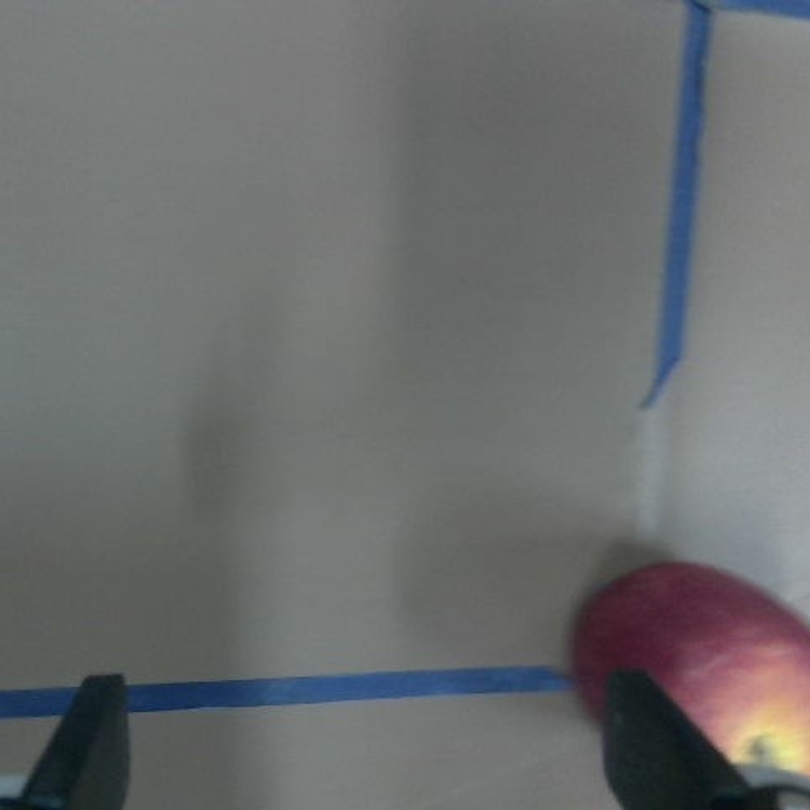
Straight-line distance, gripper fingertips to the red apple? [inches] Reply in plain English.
The red apple is 5.1 inches away.
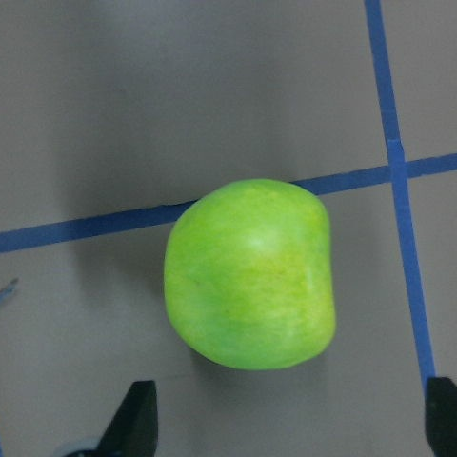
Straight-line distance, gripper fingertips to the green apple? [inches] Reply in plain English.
The green apple is 1.4 inches away.
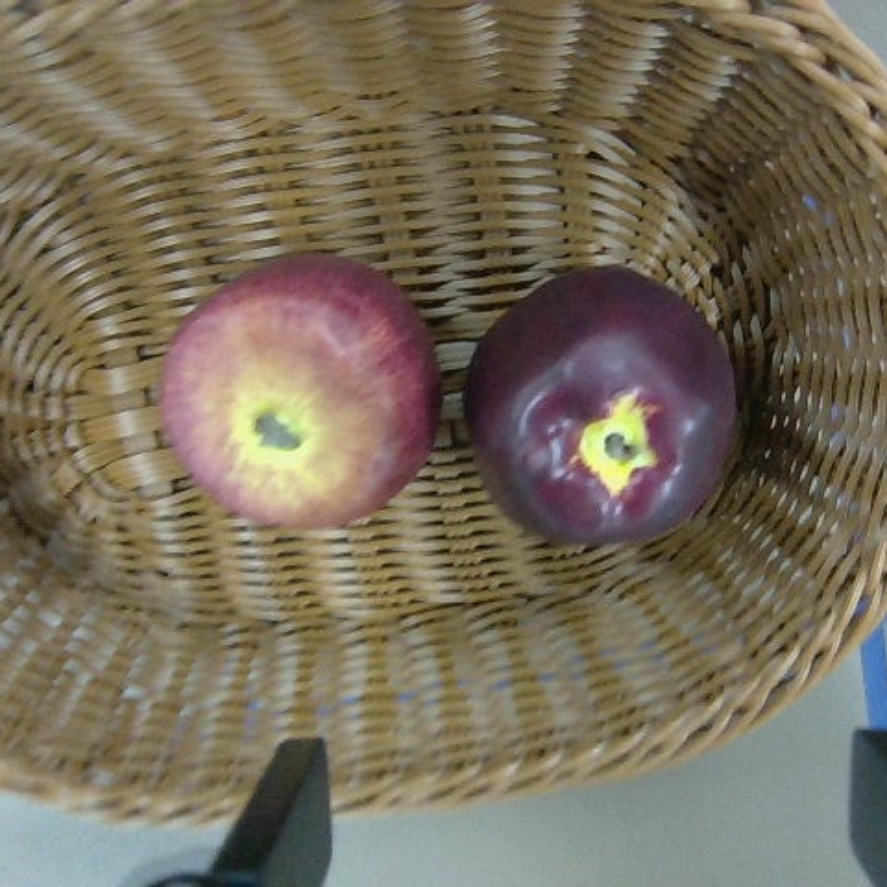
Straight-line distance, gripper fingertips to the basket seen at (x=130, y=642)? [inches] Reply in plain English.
The basket is 7.9 inches away.
